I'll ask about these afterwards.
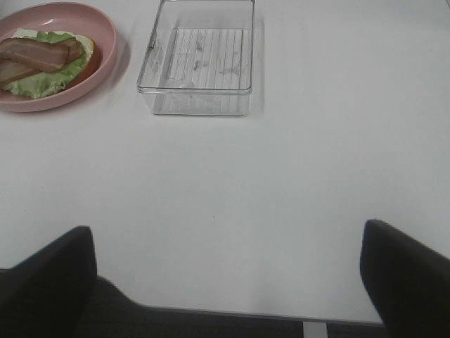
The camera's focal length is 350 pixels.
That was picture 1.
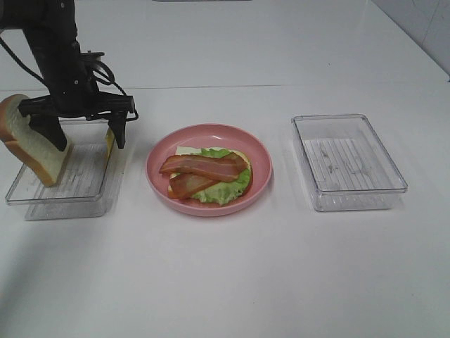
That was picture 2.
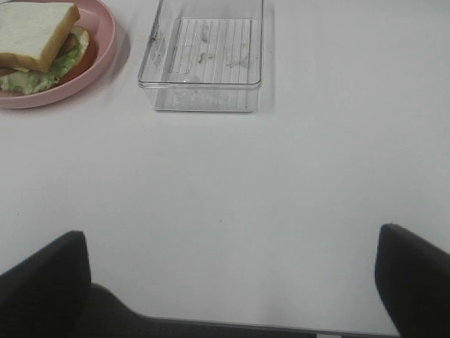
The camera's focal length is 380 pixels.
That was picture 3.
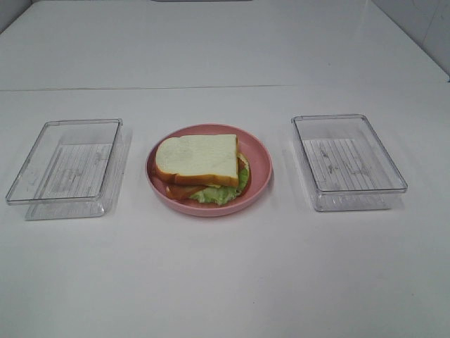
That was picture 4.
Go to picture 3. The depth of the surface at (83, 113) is 17 inches.
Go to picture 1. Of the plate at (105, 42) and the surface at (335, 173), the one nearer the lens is the surface at (335, 173).
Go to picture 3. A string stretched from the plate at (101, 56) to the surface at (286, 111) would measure 10 inches.
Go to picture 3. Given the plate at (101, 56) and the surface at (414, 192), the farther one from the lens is the plate at (101, 56).
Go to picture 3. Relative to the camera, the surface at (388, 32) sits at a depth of 19 inches.
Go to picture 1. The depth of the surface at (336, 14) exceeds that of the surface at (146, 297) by 8 inches.
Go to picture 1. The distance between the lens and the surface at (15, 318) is 3 inches.
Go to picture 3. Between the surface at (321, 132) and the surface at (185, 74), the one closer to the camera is the surface at (321, 132).
